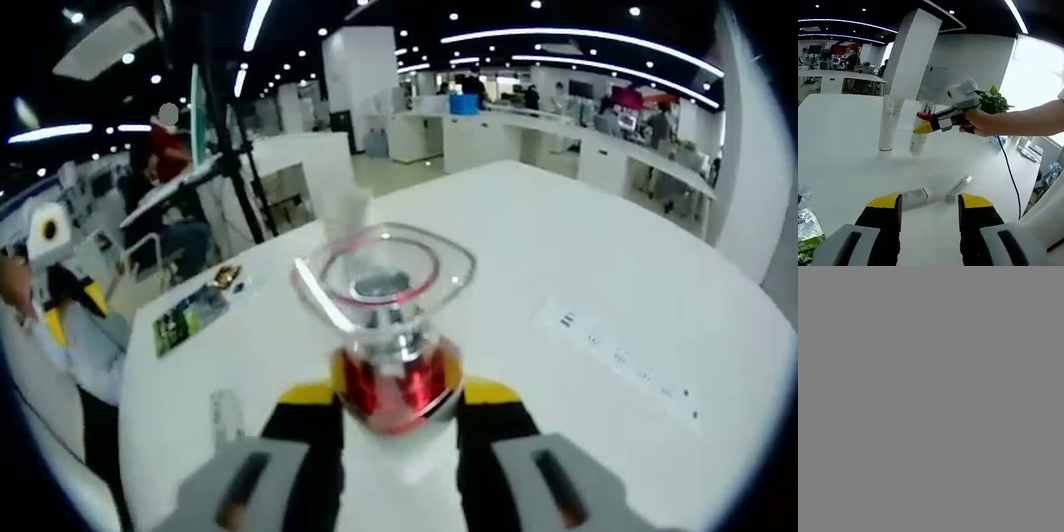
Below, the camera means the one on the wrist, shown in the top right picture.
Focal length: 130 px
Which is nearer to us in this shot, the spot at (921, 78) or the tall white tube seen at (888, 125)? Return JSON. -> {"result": "tall white tube seen at (888, 125)"}
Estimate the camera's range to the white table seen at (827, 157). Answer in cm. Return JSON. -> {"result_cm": 28.3}
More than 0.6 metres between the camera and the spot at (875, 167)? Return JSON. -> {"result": false}
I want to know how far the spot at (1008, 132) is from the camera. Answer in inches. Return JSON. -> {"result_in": 12.2}
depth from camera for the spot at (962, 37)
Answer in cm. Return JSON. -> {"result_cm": 272.5}
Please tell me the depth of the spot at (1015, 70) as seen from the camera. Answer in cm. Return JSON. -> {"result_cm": 197.4}
